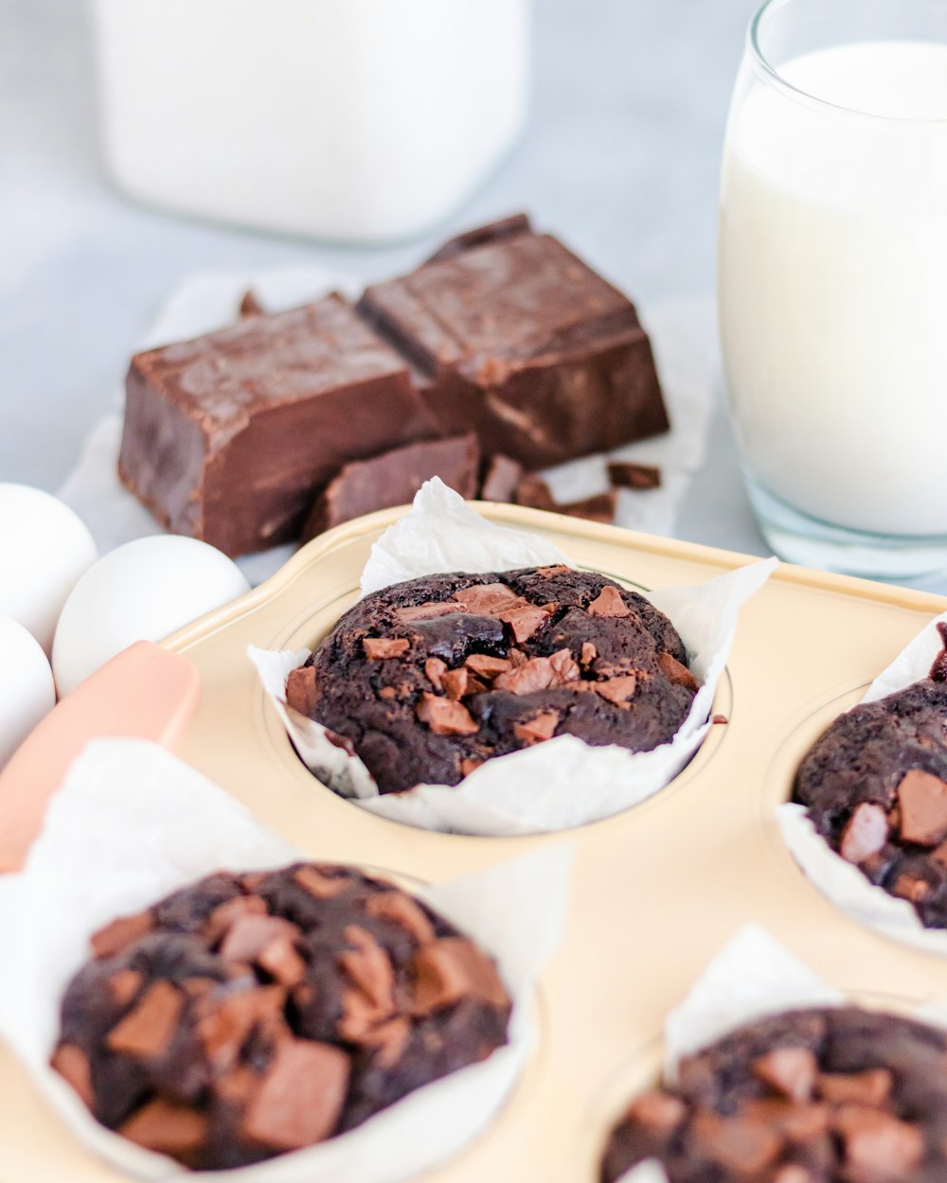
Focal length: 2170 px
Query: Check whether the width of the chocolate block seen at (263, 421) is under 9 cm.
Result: Yes.
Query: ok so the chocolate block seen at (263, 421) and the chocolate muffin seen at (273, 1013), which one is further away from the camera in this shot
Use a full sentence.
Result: Of the chocolate block seen at (263, 421) and the chocolate muffin seen at (273, 1013), the one with the larger depth is the chocolate block.
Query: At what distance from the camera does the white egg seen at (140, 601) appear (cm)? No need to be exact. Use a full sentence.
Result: The white egg seen at (140, 601) appears at a camera distance of 42 cm.
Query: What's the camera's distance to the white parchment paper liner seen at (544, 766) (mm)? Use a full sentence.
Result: The estimated depth of the white parchment paper liner seen at (544, 766) from the camera is 361 mm.
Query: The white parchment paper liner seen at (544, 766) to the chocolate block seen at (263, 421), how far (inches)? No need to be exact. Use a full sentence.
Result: A straight line from the white parchment paper liner seen at (544, 766) to the chocolate block seen at (263, 421) would be 6 in long.
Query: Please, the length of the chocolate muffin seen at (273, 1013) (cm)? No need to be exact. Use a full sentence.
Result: The estimate for the length of the chocolate muffin seen at (273, 1013) is 7 cm.
